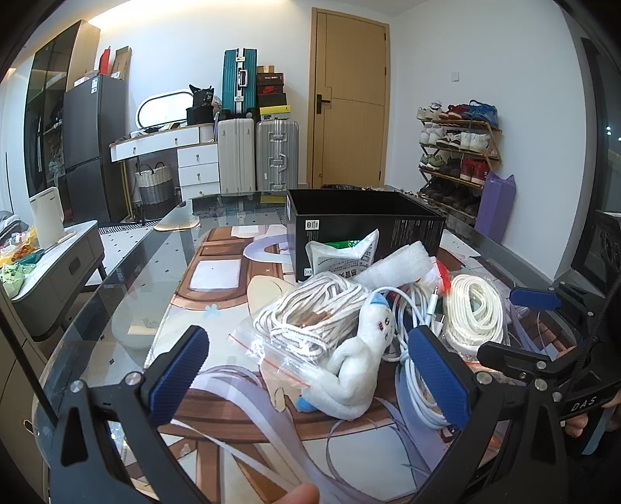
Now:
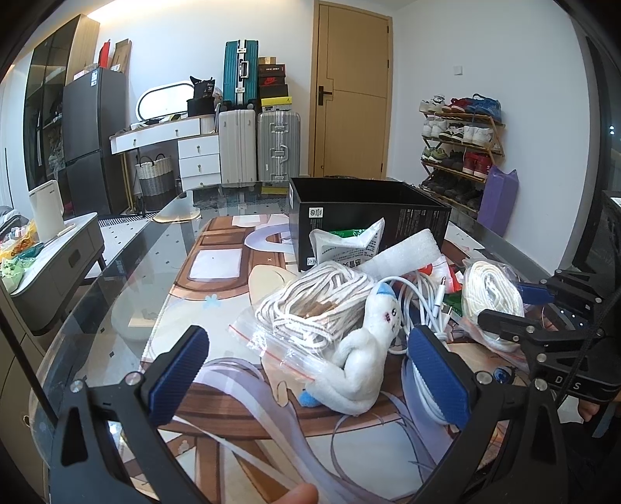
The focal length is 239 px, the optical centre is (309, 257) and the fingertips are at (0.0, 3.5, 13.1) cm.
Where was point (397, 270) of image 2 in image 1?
[391, 282]
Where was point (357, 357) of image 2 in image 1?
[351, 364]
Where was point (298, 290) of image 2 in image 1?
[295, 301]
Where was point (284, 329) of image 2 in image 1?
[281, 338]
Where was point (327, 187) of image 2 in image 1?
[324, 199]
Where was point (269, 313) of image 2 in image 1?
[267, 323]
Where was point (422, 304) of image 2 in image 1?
[414, 314]
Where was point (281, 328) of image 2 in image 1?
[278, 337]
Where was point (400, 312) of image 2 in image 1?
[394, 321]
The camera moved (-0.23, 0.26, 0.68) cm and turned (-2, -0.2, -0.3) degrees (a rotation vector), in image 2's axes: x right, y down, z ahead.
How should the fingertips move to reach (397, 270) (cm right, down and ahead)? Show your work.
Match in image 1: (391, 282)
Lens distortion: small
With the camera's turn undone = (391, 282) rotated by (2, 0.2, 0.3) degrees = (392, 274)
Shift in x = 392 − 397 = -5 px, too small to triangulate
Depth ≈ 17.5 cm
Right of the camera ≈ 6.8 cm
Down from the camera ≈ 1.0 cm
From the fingertips = (right, down, depth) − fingertips = (6.8, 1.0, 17.5) − (0.0, 3.5, 13.1) = (6.8, -2.5, 4.4) cm
Between the fingers? no
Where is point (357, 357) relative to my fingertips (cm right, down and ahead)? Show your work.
Match in image 1: (351, 364)
Lens distortion: small
With the camera's turn undone = (351, 364) rotated by (2, 0.2, 0.3) degrees = (351, 354)
Shift in x = 351 − 357 = -6 px, too small to triangulate
Depth ≈ 12.2 cm
Right of the camera ≈ 2.7 cm
Down from the camera ≈ 5.5 cm
From the fingertips = (right, down, depth) − fingertips = (2.7, 5.5, 12.2) − (0.0, 3.5, 13.1) = (2.7, 2.0, -0.9) cm
Between the fingers? maybe
